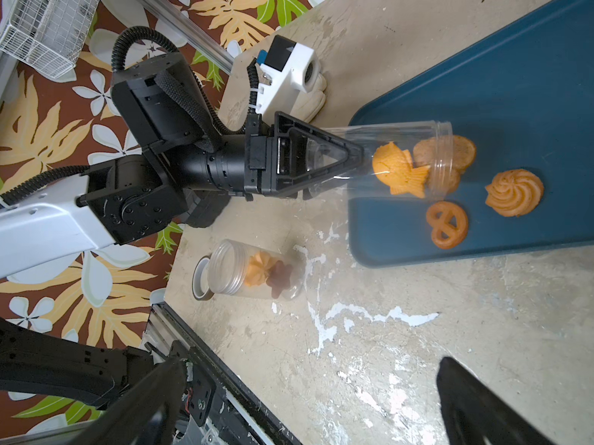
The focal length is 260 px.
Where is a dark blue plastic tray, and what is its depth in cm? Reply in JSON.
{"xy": [576, 98], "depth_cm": 22.3}
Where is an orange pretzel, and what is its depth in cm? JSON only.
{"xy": [446, 224], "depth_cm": 26.4}
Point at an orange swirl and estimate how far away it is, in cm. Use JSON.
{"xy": [514, 192], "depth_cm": 22.6}
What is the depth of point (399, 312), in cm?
28.3
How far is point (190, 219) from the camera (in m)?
0.582
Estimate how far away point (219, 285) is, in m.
0.310
